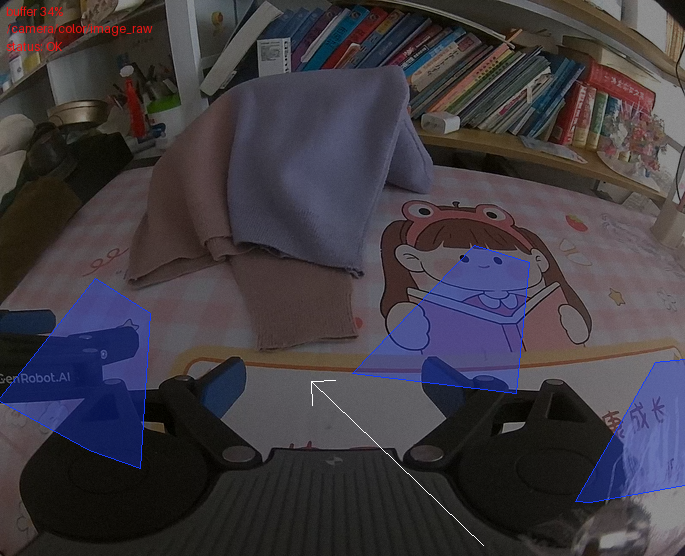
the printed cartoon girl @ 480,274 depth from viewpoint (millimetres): 270
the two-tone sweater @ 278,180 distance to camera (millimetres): 269
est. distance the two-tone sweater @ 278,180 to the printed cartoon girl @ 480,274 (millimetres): 200
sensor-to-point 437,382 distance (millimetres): 112
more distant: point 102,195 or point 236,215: point 102,195
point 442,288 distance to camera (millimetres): 259
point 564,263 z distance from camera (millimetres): 281
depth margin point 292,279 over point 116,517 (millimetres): 228
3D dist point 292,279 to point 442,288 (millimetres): 125
